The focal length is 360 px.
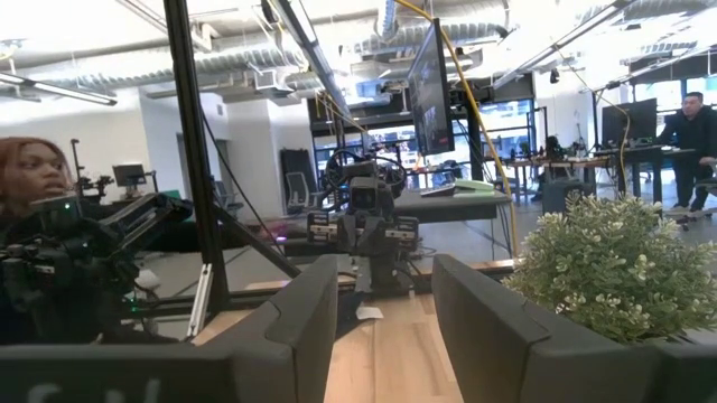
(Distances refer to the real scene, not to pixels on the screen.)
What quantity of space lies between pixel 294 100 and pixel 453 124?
4326 mm

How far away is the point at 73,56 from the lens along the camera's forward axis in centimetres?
425.1

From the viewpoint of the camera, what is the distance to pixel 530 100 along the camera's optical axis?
4842 millimetres

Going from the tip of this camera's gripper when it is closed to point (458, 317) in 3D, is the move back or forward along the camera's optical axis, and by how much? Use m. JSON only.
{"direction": "back", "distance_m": 0.025}

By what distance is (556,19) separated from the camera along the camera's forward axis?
13.556 feet

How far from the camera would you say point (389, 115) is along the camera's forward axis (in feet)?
16.240

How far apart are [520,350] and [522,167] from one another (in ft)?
17.318

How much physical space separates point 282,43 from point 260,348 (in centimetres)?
444.0

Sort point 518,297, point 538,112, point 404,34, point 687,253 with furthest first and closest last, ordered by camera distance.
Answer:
point 538,112 → point 404,34 → point 687,253 → point 518,297

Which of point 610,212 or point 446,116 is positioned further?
point 446,116

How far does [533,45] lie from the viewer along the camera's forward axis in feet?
15.306

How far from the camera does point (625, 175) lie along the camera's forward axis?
13.036ft

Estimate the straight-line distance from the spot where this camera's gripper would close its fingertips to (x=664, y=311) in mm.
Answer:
342

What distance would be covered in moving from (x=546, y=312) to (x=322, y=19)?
4345 millimetres

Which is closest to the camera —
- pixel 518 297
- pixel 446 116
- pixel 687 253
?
pixel 518 297

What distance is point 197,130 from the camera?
725 mm

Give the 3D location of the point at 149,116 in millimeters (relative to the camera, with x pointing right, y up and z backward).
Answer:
(-2905, 1221, -5073)

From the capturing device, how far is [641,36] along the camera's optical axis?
447.2cm

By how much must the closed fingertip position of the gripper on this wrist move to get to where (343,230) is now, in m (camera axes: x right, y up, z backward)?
(-0.030, -0.025, -0.481)

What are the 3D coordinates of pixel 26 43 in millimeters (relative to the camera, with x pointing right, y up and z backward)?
(-3577, 1745, -3907)

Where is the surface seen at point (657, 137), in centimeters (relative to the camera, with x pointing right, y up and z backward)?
(315.9, 69.6, -375.4)

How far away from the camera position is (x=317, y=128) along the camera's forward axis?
500.7 centimetres

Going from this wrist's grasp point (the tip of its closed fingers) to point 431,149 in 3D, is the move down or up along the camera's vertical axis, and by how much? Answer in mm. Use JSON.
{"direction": "up", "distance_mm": 198}

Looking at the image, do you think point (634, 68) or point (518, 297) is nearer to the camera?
point (518, 297)

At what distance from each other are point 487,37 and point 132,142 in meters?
4.807

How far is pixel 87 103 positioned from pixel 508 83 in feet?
18.686

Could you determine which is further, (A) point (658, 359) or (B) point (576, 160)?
(B) point (576, 160)
